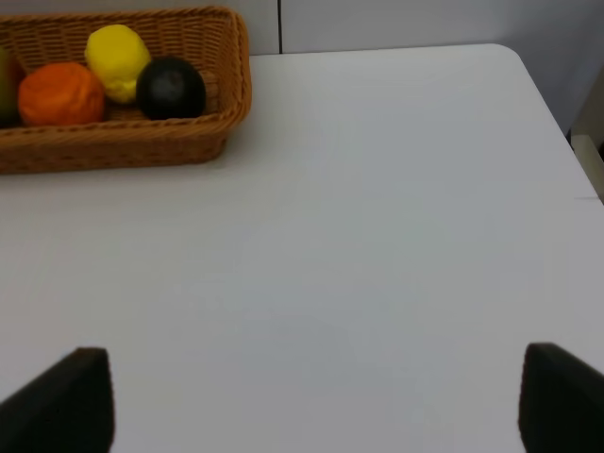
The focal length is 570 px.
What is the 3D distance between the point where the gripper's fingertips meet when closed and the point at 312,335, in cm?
29.3

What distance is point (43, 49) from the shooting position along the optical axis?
0.584m

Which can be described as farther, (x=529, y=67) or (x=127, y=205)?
(x=529, y=67)

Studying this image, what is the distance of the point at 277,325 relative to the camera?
416 mm

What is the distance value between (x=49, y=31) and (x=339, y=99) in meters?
0.300

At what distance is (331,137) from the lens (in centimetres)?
55.8

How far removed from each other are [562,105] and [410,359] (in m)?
0.507

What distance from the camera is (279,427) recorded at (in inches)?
14.38

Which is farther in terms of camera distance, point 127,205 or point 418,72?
point 418,72

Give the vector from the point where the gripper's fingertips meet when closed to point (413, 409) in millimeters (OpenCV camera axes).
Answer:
(69, 86, 253)

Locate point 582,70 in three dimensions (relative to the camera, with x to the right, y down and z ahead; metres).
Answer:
(0.347, -0.197, 0.708)

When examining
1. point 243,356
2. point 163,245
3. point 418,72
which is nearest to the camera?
point 243,356

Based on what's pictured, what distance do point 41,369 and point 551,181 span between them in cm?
44.2

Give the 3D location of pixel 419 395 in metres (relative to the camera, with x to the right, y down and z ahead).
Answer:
(0.078, 0.110, 0.379)

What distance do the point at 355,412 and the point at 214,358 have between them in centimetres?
10.4

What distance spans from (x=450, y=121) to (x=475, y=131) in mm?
27

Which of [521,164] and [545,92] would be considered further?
[545,92]

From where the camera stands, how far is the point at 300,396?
379 mm

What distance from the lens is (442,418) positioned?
369 millimetres

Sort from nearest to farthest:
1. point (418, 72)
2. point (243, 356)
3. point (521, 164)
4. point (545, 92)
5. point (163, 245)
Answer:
point (243, 356) → point (163, 245) → point (521, 164) → point (418, 72) → point (545, 92)

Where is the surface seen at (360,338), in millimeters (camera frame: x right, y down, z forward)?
(43, 77, 408)

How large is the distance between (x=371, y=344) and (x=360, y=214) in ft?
0.417

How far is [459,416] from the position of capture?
1.213 ft

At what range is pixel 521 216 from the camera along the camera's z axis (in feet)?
1.596

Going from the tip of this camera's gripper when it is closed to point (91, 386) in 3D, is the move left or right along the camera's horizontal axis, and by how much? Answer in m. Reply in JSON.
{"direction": "left", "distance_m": 0.044}

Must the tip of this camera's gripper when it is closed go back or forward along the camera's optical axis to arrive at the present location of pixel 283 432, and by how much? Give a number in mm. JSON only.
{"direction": "forward", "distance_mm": 243}

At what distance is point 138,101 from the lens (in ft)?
1.724
